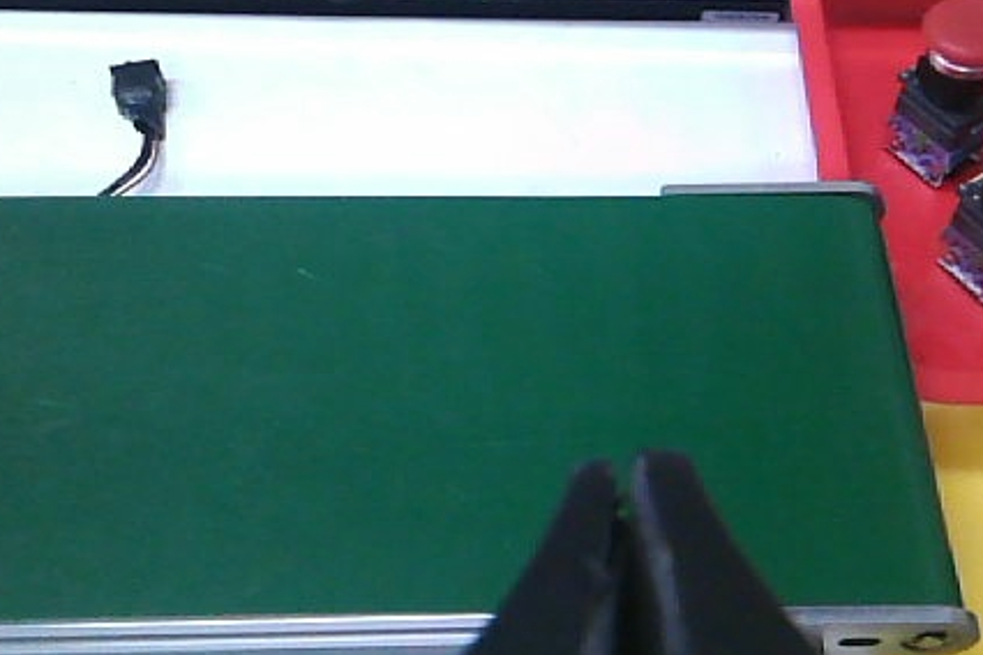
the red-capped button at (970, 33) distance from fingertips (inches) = 14.5
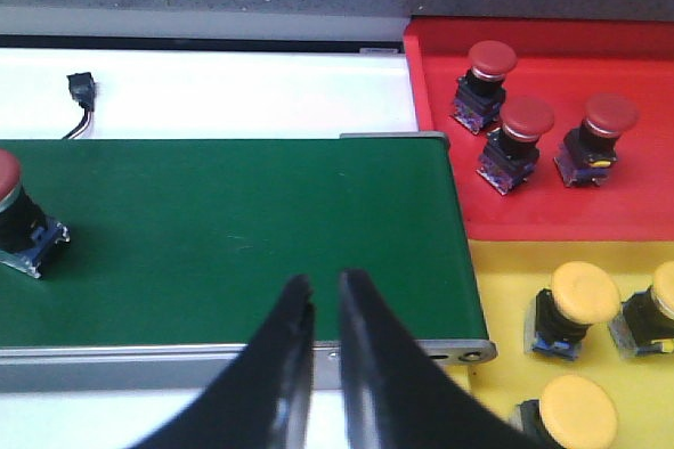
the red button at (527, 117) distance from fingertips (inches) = 12.8
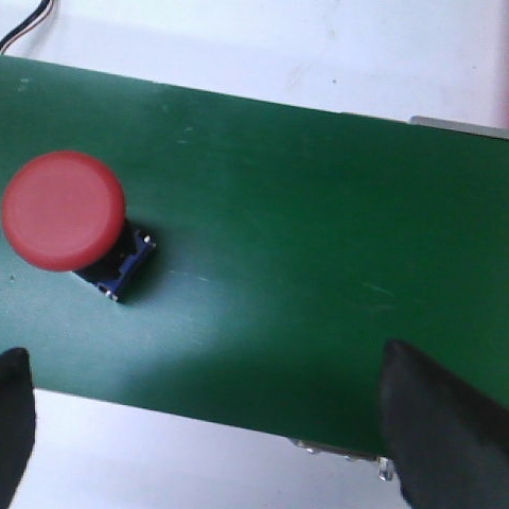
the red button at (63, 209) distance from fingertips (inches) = 2.6
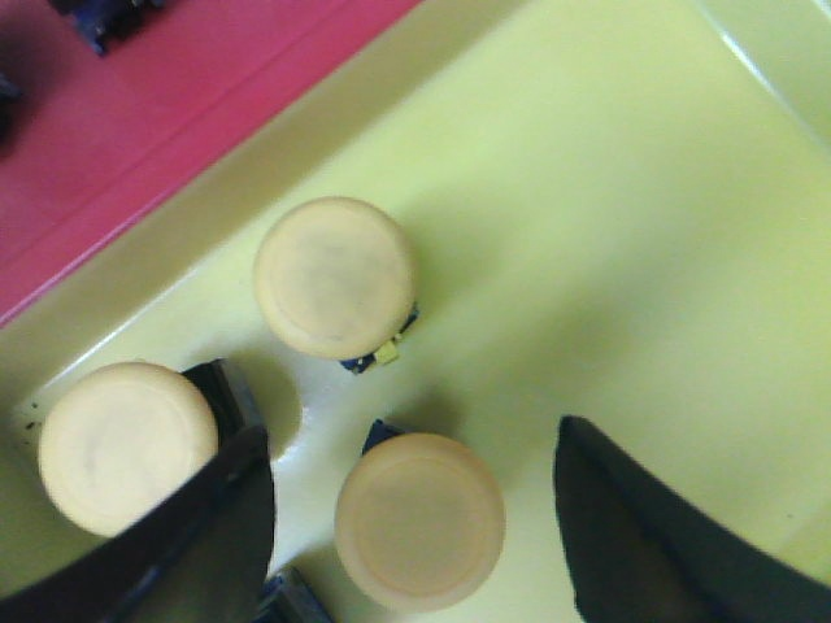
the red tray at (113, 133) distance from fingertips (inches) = 7.0
